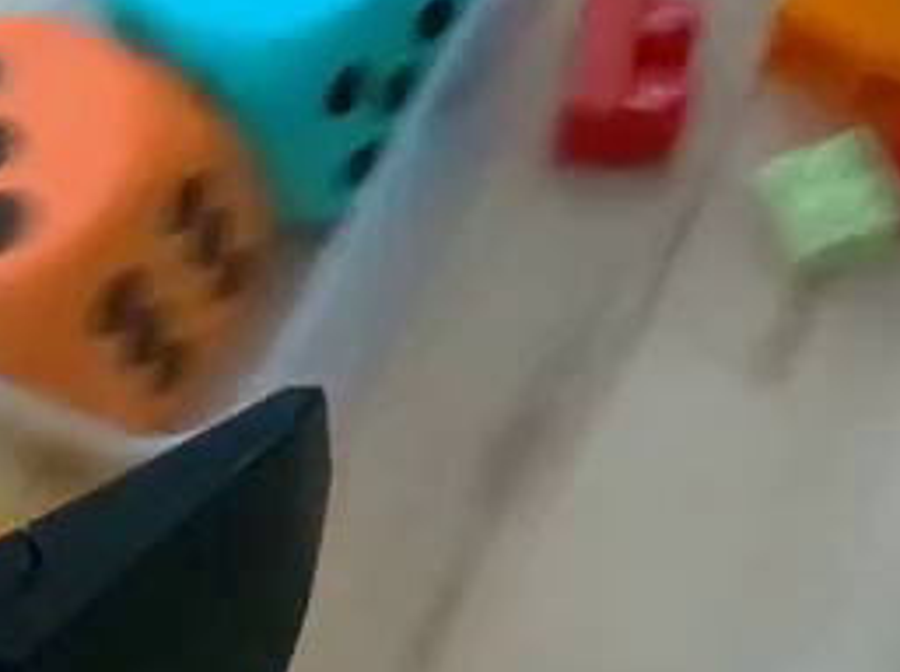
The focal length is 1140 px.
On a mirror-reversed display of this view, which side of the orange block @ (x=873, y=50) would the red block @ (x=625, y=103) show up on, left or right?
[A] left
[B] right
[B]
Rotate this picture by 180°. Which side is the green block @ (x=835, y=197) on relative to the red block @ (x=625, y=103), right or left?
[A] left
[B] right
[A]
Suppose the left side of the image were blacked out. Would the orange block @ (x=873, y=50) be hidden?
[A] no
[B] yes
[A]
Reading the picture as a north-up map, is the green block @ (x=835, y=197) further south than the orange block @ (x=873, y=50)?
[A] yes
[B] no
[A]
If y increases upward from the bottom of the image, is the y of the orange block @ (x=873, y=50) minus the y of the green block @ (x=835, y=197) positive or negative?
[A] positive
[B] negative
[A]
